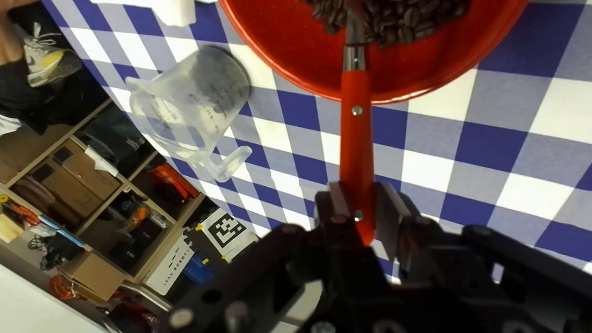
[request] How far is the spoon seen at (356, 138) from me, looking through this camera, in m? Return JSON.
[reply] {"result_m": 0.160}
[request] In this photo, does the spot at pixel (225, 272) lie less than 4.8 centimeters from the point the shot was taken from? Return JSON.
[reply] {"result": false}
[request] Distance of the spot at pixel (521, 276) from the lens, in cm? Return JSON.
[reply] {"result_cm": 10.6}
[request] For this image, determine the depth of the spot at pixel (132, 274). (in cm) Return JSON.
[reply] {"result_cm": 196.5}
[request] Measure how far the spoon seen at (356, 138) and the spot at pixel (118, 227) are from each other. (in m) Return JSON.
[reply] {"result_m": 2.341}
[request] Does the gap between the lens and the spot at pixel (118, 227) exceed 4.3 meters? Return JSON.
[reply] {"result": false}
